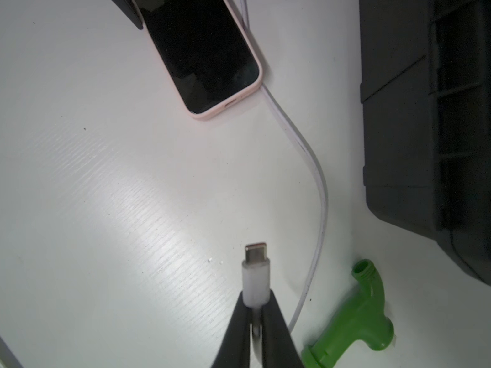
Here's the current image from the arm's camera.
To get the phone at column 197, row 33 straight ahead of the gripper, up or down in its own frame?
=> The gripper should go up.
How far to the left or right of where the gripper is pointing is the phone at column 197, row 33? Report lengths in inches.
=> Should be 2.0 in to the left.
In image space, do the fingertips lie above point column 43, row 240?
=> No.
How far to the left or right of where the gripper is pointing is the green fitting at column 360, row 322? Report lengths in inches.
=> Should be 3.4 in to the right.
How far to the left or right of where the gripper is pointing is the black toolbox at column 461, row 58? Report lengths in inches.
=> Should be 3.4 in to the right.
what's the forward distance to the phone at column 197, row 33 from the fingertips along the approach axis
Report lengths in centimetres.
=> About 15.5 cm.
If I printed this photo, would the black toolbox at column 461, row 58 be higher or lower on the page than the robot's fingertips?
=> The black toolbox at column 461, row 58 is higher in the photo.
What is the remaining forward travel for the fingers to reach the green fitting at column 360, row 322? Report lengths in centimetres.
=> The green fitting at column 360, row 322 is 4.4 cm ahead.
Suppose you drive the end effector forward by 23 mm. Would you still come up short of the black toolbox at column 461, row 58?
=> yes
